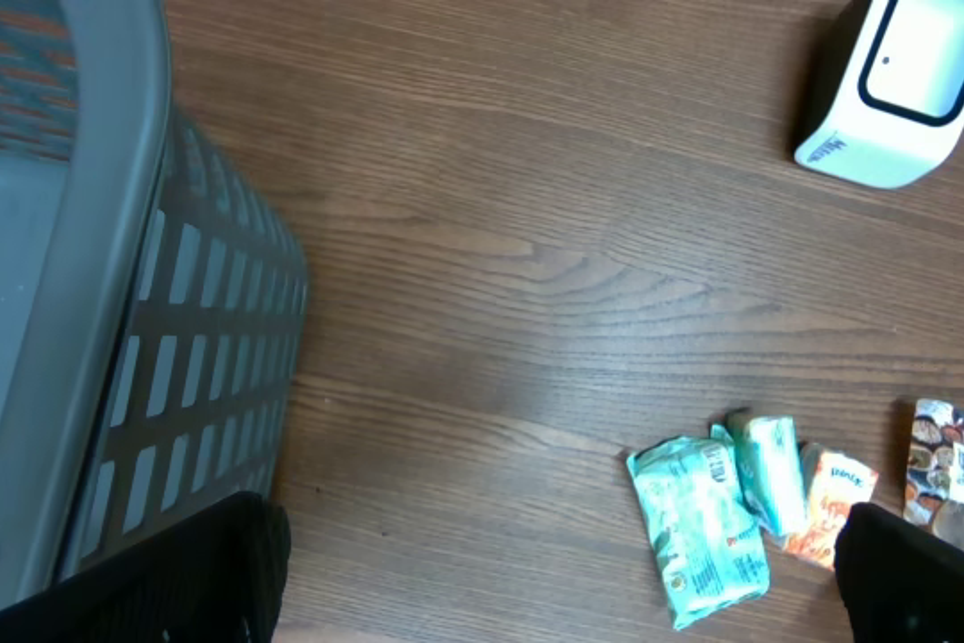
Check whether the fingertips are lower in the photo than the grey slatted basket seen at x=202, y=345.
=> yes
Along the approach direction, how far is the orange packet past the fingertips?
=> 23.7 centimetres
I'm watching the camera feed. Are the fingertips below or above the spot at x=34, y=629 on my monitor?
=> above
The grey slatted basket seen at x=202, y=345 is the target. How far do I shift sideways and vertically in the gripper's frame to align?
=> left by 12.8 centimetres; down by 2.7 centimetres
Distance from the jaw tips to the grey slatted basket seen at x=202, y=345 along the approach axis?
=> 11.3 centimetres
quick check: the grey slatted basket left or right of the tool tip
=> left
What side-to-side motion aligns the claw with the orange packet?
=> right by 19.5 centimetres
